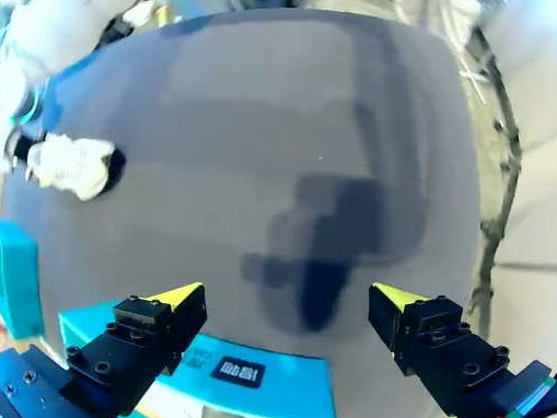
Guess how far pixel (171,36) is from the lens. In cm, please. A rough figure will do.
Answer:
I'd say 39 cm.
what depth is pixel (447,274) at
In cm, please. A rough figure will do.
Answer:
About 27 cm from the camera.
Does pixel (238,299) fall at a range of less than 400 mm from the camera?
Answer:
yes
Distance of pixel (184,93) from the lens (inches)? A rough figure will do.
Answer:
Roughly 14 in.
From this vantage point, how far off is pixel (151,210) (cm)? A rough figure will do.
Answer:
Somewhere near 34 cm.
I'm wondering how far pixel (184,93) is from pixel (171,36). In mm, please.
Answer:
Roughly 219 mm.
